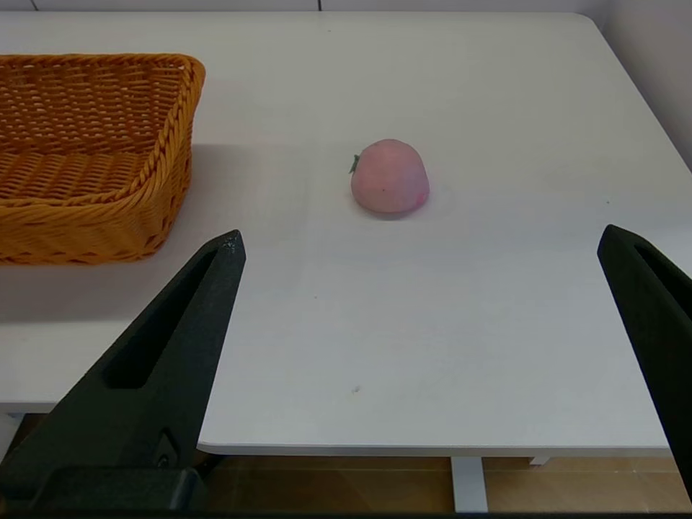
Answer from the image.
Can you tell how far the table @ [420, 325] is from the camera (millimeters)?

338 mm.

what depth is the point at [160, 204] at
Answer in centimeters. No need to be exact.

36 cm.

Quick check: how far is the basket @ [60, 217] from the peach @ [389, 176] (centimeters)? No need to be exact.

24 cm.

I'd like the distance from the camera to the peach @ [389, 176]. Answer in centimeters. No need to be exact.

39 cm.

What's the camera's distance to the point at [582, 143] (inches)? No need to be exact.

18 in.

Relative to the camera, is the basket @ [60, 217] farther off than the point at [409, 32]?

No.

